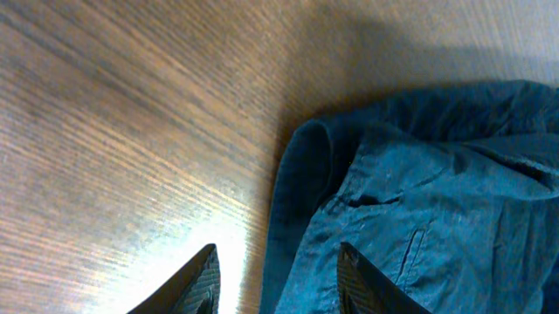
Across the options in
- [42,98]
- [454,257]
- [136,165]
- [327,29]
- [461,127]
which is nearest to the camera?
[42,98]

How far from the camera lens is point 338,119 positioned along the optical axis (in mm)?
155

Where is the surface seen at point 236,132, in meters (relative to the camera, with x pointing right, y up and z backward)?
(-0.020, 0.012, -0.131)

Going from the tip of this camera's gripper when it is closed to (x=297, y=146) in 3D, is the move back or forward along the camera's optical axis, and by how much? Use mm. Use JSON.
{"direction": "forward", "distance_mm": 53}

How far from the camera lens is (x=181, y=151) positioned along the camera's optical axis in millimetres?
121

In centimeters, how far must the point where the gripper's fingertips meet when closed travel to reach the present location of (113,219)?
7.1

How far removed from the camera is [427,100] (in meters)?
0.191

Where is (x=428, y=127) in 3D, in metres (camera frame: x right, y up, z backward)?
(0.103, 0.021, -0.197)

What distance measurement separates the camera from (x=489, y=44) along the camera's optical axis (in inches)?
8.18

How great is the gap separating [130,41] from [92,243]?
0.267ft

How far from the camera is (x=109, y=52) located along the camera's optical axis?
0.099 meters

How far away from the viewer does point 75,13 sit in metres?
0.092

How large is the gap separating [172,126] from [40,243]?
0.065 meters

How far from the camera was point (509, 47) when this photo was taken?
0.221 m

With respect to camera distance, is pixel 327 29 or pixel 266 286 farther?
pixel 266 286

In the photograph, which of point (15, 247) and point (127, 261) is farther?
point (127, 261)

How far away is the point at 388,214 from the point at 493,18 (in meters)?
0.159

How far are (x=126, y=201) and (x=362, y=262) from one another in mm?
95

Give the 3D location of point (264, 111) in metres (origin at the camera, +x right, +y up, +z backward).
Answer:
(-0.008, 0.022, -0.135)

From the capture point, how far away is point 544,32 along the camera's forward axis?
24.0cm

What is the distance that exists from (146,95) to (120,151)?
2.4 centimetres

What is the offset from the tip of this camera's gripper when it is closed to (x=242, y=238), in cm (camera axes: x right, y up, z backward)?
(-1.9, -0.9, -5.4)

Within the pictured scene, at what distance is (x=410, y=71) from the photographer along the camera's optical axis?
0.176 meters

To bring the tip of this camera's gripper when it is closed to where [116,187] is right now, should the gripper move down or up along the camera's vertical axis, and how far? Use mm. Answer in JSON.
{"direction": "up", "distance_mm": 22}

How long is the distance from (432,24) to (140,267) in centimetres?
21.0

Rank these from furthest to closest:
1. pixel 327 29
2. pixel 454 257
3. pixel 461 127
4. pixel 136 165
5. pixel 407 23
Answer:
pixel 454 257, pixel 461 127, pixel 407 23, pixel 327 29, pixel 136 165

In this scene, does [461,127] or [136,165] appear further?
[461,127]
